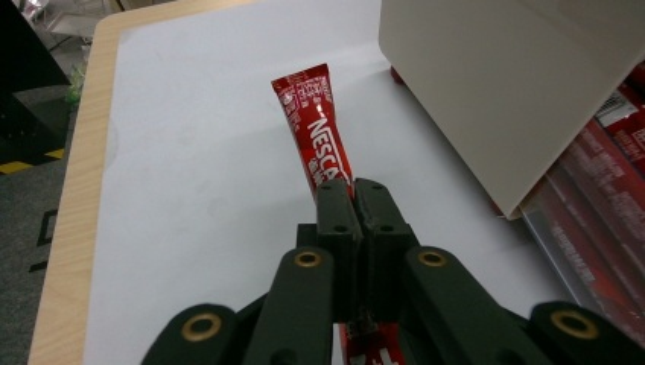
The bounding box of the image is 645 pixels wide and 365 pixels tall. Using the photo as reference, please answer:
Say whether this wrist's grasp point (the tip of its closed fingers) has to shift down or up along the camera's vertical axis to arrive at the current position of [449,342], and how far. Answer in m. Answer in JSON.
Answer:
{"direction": "down", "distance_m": 0.018}

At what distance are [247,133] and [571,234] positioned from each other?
7.41 inches

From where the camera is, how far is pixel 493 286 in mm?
158

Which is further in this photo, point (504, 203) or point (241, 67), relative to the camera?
point (241, 67)

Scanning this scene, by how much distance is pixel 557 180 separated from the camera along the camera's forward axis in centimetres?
12.8

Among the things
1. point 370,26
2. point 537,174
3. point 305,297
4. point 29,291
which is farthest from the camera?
point 29,291

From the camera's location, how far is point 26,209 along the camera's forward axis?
1062mm

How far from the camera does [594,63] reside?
98mm

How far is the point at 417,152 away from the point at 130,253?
179mm

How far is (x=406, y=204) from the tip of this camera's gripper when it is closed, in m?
0.084

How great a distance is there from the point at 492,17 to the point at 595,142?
0.202 feet

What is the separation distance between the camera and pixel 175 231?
186 mm

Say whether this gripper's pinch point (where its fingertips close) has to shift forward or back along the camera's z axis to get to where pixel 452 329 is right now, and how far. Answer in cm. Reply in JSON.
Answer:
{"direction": "back", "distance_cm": 6.2}

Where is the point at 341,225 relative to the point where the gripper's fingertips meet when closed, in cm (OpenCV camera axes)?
(-0.6, 0.4, -3.1)

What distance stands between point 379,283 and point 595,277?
0.103 m

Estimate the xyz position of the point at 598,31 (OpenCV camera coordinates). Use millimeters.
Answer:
(81, -44, 95)

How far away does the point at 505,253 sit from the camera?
16.7cm

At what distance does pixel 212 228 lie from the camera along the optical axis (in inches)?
7.30

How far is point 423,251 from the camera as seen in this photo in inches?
2.87

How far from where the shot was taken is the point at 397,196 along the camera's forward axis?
0.191 metres

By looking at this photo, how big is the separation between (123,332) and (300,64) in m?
0.218

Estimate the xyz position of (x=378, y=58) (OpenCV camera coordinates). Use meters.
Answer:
(0.047, -0.102, 0.270)

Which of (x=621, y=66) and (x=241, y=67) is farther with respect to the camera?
(x=241, y=67)

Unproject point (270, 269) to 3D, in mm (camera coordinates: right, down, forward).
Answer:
(-26, 45, 169)

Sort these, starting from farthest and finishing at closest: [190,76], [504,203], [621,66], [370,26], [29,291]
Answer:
[29,291], [370,26], [190,76], [504,203], [621,66]

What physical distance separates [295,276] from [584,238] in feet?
0.397

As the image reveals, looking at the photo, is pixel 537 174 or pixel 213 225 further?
pixel 213 225
